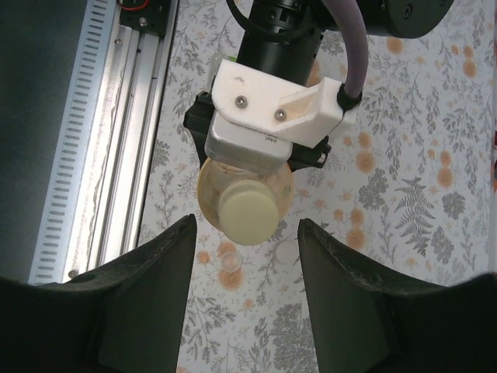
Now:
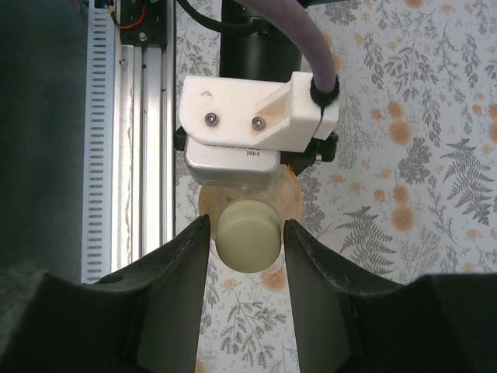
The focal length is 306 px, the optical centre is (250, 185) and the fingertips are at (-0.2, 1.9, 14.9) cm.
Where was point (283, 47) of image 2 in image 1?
[297, 59]
